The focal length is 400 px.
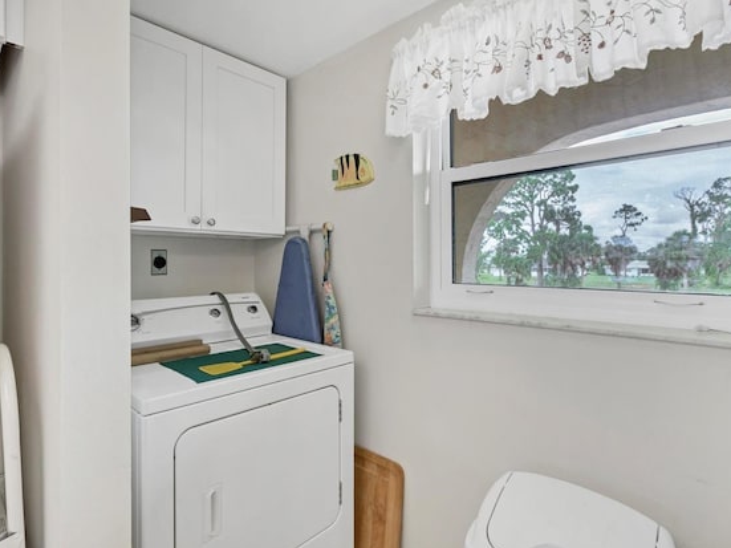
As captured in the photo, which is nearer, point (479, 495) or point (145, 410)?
point (145, 410)

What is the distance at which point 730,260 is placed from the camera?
1.14 metres

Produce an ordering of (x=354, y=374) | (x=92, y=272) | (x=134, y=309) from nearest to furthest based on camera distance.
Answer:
(x=92, y=272), (x=134, y=309), (x=354, y=374)

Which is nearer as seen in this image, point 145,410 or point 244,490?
point 145,410

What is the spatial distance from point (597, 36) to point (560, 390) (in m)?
1.06

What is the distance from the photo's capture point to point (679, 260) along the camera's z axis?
122cm

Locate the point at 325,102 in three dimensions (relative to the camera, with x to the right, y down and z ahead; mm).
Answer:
(-202, -847, 1961)

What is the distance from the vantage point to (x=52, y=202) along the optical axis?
0.88 meters

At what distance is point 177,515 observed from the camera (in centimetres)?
115

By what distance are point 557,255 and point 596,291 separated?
171mm

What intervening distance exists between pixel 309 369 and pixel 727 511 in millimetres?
1247

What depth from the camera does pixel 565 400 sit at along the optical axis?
1.32 meters

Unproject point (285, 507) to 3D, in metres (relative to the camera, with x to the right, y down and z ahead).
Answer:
(-0.29, 0.84, 1.42)

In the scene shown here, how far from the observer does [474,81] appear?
4.50ft

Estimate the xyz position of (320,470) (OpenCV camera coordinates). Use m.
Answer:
(-0.18, 0.76, 1.54)

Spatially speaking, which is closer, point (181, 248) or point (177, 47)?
point (177, 47)

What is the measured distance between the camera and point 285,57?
1917 mm

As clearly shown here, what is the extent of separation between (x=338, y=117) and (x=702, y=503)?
1884 millimetres

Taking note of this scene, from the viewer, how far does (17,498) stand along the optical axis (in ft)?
2.90

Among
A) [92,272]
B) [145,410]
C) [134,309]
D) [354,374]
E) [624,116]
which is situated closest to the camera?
[92,272]

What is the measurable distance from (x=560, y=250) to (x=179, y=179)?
1.54m

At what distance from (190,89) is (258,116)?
345 millimetres

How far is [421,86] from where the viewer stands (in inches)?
58.9
